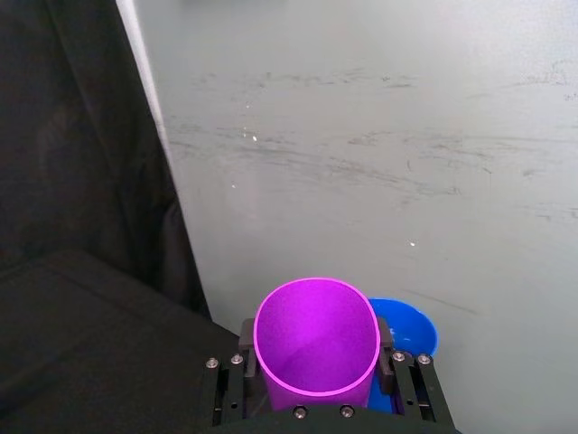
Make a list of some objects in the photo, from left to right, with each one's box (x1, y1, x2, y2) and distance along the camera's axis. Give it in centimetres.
1. black cloth: [0, 0, 209, 316]; 71.2 cm
2. black cloth: [0, 251, 238, 434]; 46.7 cm

